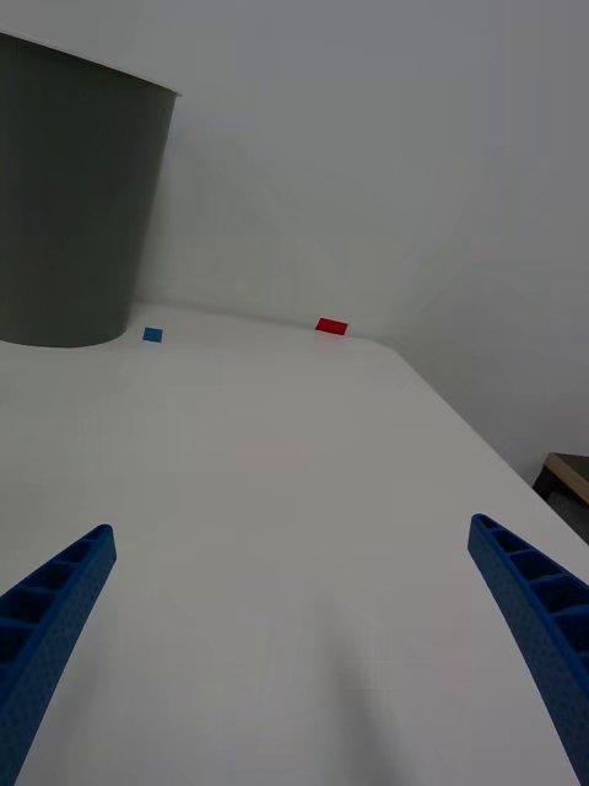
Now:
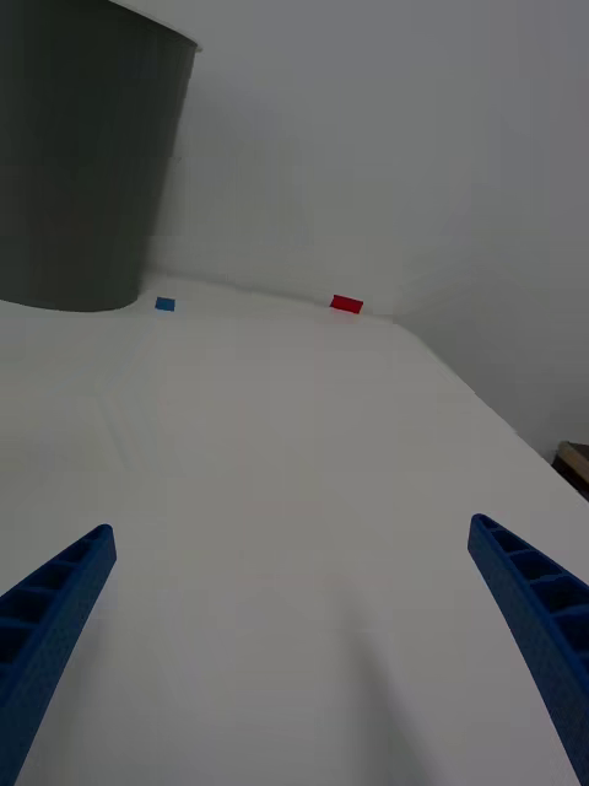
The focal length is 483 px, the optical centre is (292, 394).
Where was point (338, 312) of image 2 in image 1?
[324, 334]
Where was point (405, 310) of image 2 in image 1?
[390, 330]
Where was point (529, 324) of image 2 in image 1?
[512, 341]
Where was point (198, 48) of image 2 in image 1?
[177, 96]
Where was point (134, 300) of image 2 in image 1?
[122, 333]
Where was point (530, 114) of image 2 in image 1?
[502, 142]
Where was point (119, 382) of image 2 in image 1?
[108, 419]
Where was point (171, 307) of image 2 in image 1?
[158, 338]
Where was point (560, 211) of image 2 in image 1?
[536, 232]
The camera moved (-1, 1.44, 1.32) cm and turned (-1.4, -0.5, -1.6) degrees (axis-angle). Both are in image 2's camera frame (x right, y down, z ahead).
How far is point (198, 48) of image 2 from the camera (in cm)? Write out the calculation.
Match in image 1: (177, 96)
Lens distortion: small
Corrected for the turn = (177, 96) rotated by (1.4, 0.5, 1.6) degrees = (188, 77)
Parallax in y = 77 − 48 = 29 px
Pixels from centre = 77 − 394 = -317 px
Depth = (focal length × move down − pixels from centre × move ahead) / parallax = (483 × 1.44 − (-317) × 1.32) / 29 = (695.52 − (-418.44)) / 29 = 1113.96 / 29 = 38.4 cm
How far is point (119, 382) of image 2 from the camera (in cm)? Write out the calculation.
Match in image 1: (108, 419)
Lens distortion: small
Corrected for the turn = (108, 419) rotated by (1.4, 0.5, 1.6) degrees = (113, 402)
Parallax in y = 402 − 382 = 20 px
Pixels from centre = 402 − 394 = 8 px
Depth = (focal length × move down − pixels from centre × move ahead) / parallax = (483 × 1.44 − 8 × 1.32) / 20 = (695.52 − 10.56) / 20 = 684.96 / 20 = 34.2 cm
